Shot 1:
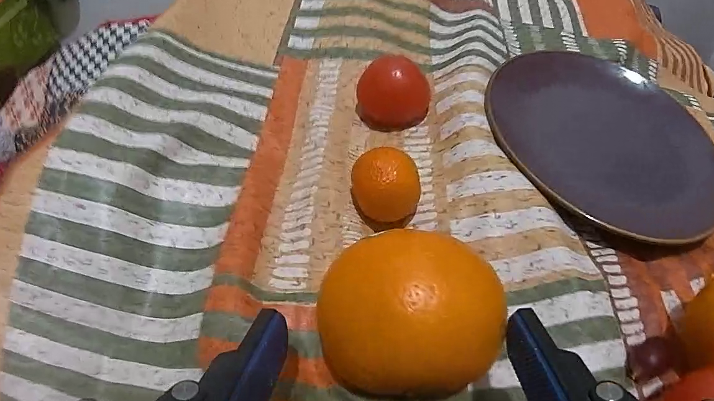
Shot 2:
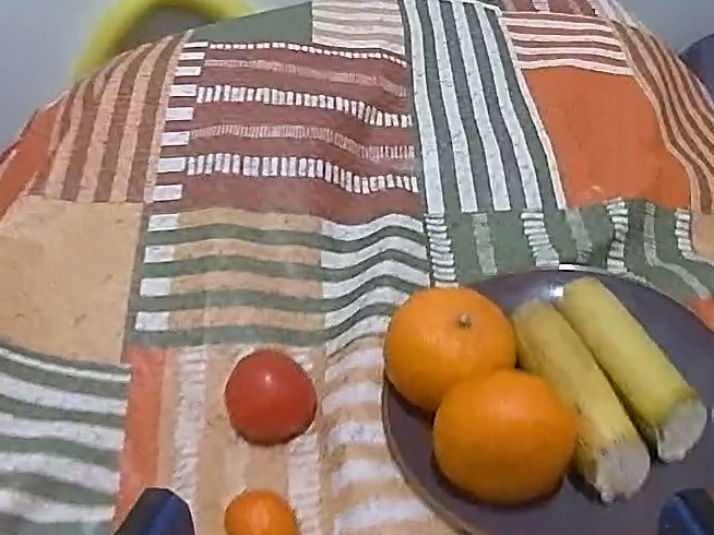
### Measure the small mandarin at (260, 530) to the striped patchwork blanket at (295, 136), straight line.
It comes to 297 millimetres.

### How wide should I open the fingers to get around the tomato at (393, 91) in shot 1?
Around 49 millimetres across.

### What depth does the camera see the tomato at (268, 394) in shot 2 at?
It's about 333 millimetres away.

